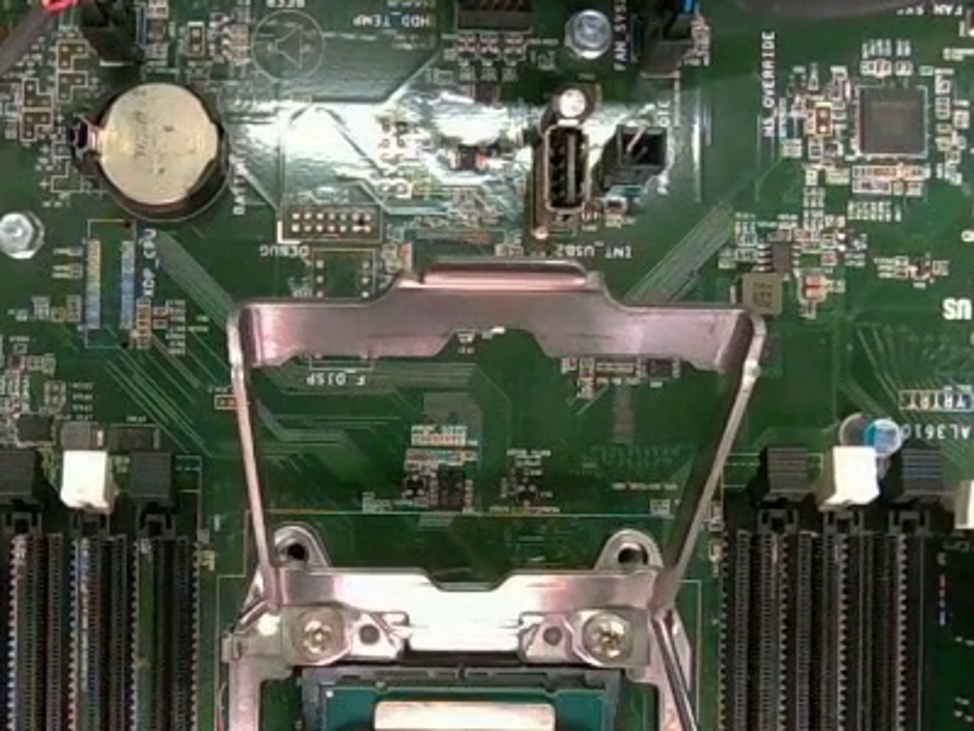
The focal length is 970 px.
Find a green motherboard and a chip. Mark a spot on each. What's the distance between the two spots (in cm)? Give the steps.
Green motherboard: at (941, 205), depth ≈ 16.2 cm
Chip: at (892, 113), depth ≈ 16.2 cm
Difference in the image plane ≈ 1.8 cm
Depth difference = 16.2 - 16.2 = 0.0 cm
Total distance = sqrt(difference in the image plane^2 + depth difference^2) = sqrt(1.8^2 + 0.0^2) = 1.8 cm
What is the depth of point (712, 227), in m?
0.16
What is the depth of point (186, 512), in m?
0.16
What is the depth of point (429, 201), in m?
0.16
